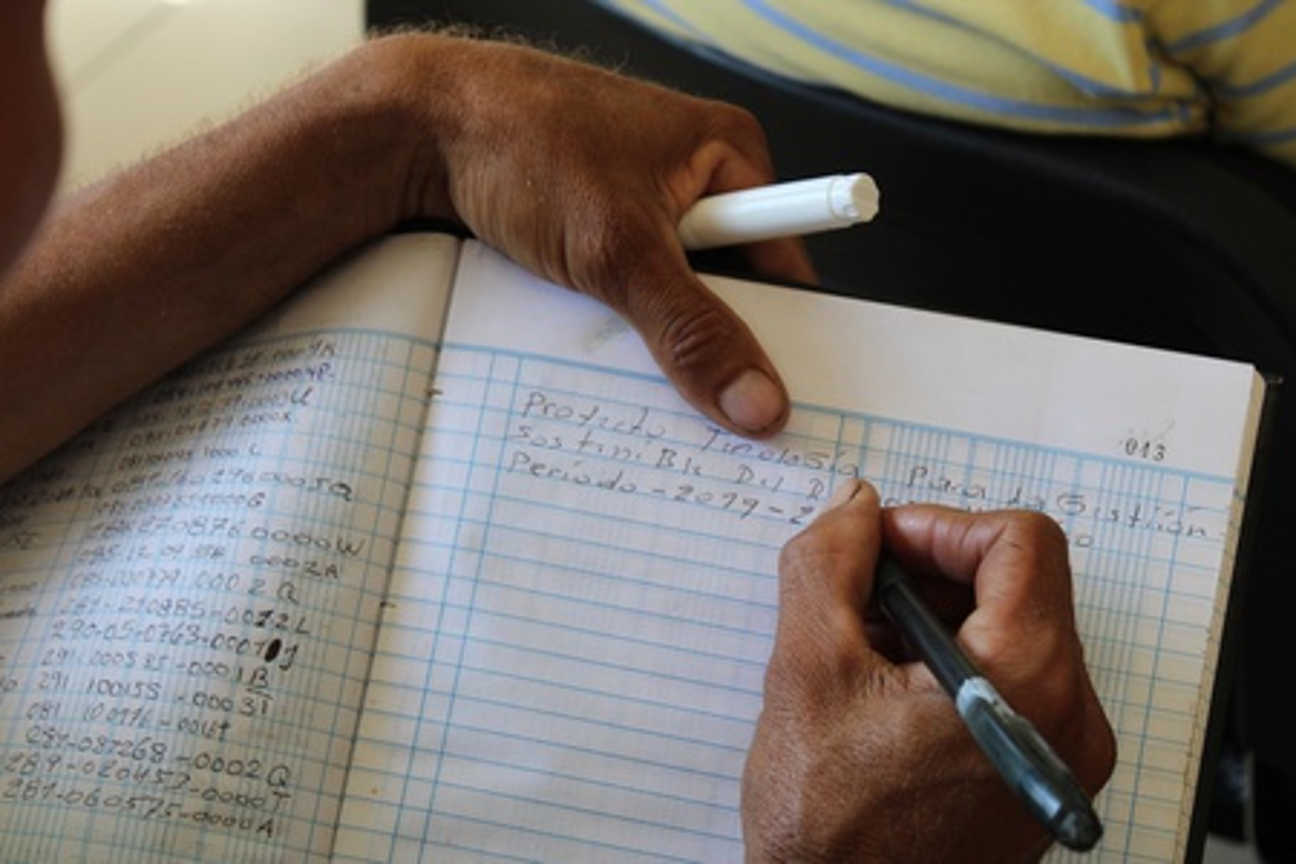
Distance of the black ballpoint pen at (992, 718) from the lens?
[a] 118.1 cm
[b] 62.2 cm

b

What width must the gripper clear to close on the black ballpoint pen at (992, 718)?

1.1 cm

How far does the white marker at (779, 211) sit from the black ballpoint pen at (992, 718)?
[a] 17.7 cm
[b] 68.3 cm
[c] 34.8 cm

a

Teleop here, how wide is the white marker so I can set the jaws?
[a] 3.0 cm
[b] 1.5 cm

b

